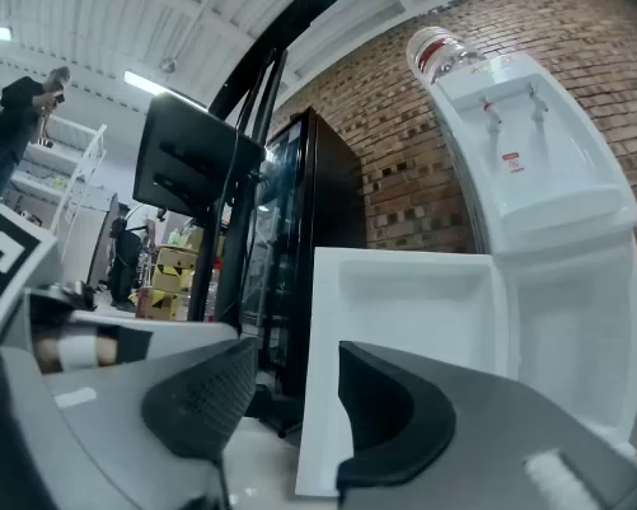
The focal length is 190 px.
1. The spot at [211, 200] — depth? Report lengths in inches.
20.1 inches
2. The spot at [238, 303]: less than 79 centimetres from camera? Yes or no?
yes
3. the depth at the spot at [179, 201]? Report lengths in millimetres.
501 millimetres
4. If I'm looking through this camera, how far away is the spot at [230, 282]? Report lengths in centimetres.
36.5 centimetres
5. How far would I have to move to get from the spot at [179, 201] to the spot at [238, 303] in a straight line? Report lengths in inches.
15.9 inches
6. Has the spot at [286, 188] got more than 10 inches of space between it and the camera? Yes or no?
yes
